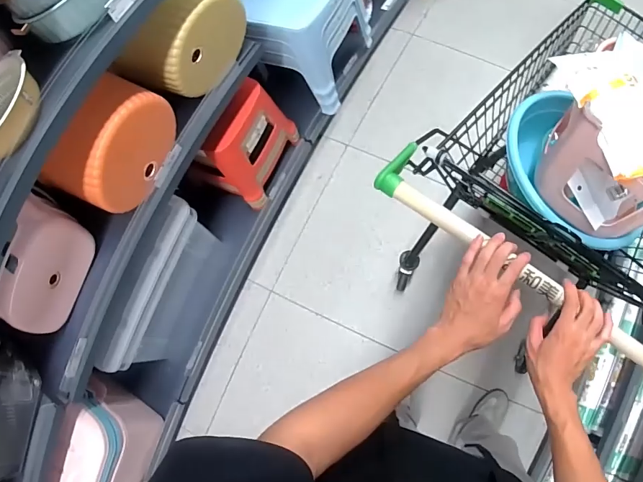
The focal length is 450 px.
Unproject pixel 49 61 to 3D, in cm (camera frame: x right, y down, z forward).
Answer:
(-51.4, -32.6, 66.1)

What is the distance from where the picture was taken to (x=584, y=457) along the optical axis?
409 millimetres

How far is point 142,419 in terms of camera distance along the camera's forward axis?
47.17 inches

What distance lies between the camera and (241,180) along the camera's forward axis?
131.0cm

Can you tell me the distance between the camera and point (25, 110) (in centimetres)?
55.2

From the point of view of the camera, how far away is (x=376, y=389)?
17.65 inches

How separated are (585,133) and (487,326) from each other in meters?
0.377

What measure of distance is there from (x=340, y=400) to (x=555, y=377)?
11.01 inches

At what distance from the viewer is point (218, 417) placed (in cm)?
144.9

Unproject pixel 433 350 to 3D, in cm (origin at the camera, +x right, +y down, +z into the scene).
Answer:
(12.7, 12.6, 48.9)

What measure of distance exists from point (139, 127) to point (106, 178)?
0.388ft

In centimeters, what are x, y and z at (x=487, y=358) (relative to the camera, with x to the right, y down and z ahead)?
(52.3, 38.0, 131.9)

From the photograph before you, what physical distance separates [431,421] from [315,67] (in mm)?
1153

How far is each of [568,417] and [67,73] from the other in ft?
2.915

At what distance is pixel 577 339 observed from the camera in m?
0.491

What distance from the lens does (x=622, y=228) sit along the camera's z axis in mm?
702

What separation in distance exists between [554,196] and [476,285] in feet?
1.199

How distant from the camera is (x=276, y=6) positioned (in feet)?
3.808
